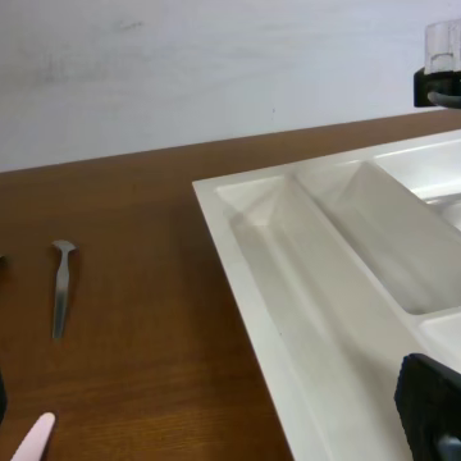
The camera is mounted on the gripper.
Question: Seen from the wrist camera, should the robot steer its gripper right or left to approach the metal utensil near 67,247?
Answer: left

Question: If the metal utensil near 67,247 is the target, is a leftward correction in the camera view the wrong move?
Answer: no

